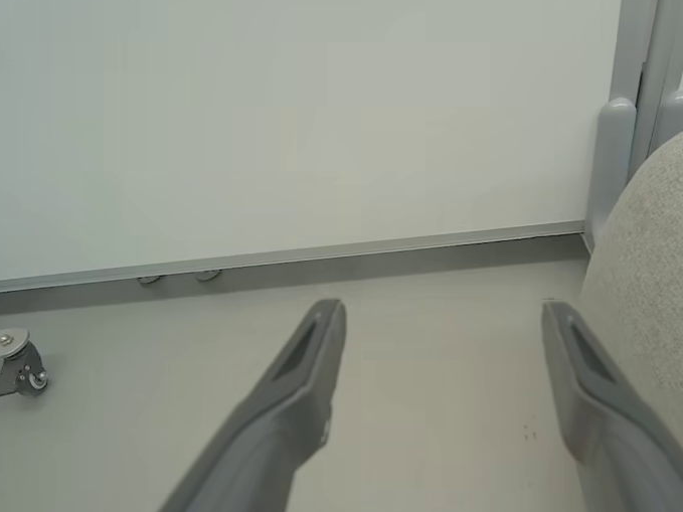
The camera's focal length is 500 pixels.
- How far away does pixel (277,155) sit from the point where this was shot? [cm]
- The camera is 59.3 cm from pixel (277,155).
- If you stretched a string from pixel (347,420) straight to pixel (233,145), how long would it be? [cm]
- Straight line: 33.4 cm.
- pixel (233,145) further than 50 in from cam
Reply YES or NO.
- NO.
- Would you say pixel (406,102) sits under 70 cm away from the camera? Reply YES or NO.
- YES.
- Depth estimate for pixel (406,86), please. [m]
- The depth is 0.525 m.
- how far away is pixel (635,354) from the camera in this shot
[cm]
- It's about 24.6 cm away.
